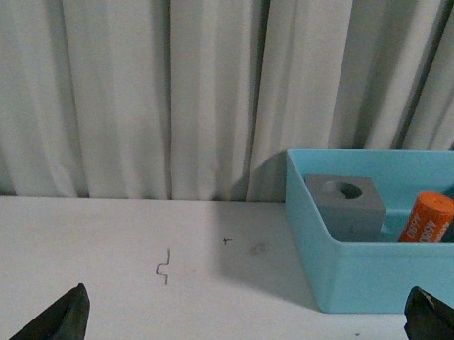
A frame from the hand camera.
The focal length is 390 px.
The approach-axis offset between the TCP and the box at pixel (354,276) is 23.1 cm.
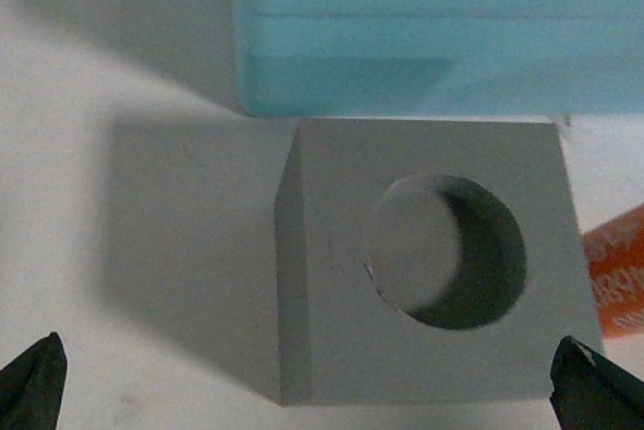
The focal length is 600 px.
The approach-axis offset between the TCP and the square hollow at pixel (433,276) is 7.6 cm.
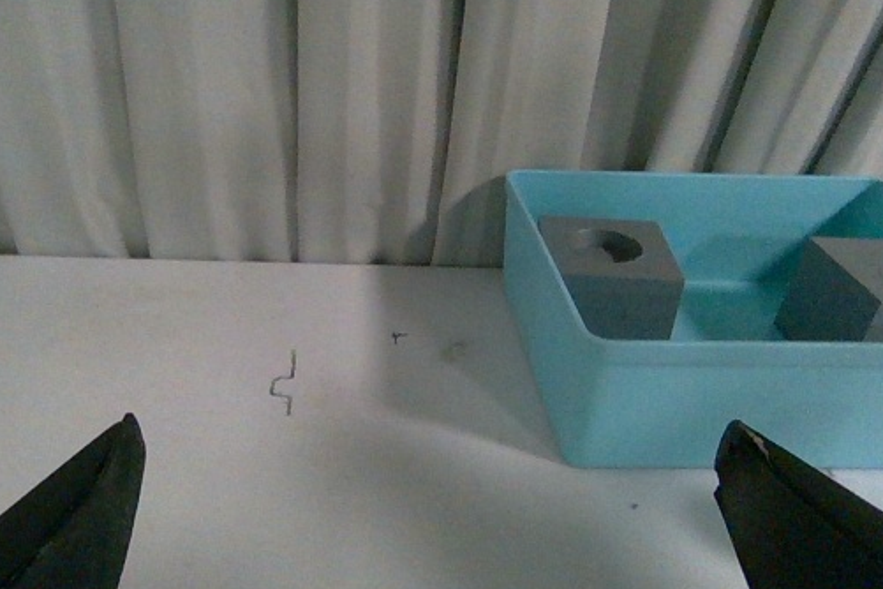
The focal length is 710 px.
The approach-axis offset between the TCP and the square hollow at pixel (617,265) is 33.8 cm.
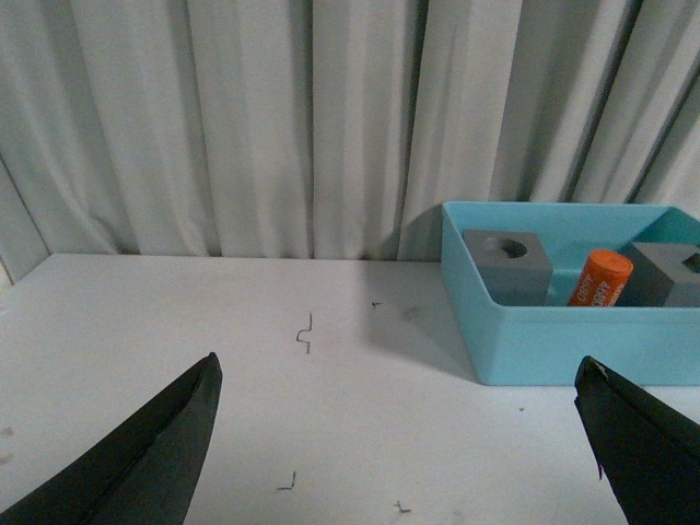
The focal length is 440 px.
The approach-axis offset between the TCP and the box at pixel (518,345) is 23.1 cm.
